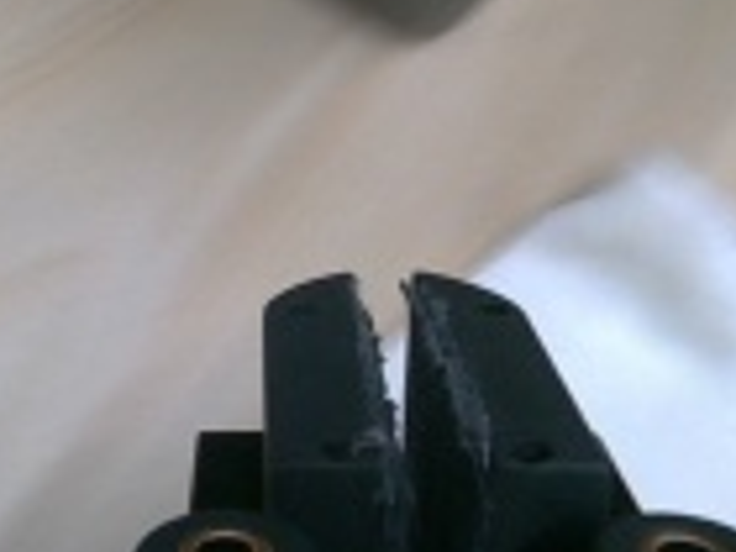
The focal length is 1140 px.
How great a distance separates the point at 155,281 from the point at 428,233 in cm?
4.2

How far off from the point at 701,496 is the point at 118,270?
8.6cm

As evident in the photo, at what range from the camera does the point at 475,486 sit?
79mm

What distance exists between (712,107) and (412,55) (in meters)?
0.051

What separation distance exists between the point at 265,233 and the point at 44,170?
3.4 centimetres

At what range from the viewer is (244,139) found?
175 mm

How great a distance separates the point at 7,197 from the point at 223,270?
3.3cm

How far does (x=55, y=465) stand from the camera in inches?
5.66

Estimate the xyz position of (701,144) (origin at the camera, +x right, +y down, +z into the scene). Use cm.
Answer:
(5.4, -2.1, 19.0)

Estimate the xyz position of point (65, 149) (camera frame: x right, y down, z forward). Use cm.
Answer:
(-4.6, -1.9, 16.9)

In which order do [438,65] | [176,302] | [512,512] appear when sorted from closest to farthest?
[512,512] < [176,302] < [438,65]

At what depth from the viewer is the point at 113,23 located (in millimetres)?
183

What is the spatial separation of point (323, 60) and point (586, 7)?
0.161ft

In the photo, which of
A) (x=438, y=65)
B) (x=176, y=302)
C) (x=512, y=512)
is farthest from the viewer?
(x=438, y=65)

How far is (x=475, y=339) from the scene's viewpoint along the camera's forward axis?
0.311 ft

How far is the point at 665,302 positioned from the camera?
0.568ft

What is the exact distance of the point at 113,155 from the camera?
170 millimetres

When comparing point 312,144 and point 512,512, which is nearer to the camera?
point 512,512

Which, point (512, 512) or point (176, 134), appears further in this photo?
point (176, 134)

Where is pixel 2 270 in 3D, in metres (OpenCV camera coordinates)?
(-0.052, -0.001, 0.157)

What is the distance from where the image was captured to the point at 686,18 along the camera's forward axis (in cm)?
20.5

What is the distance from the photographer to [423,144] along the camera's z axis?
0.181 metres
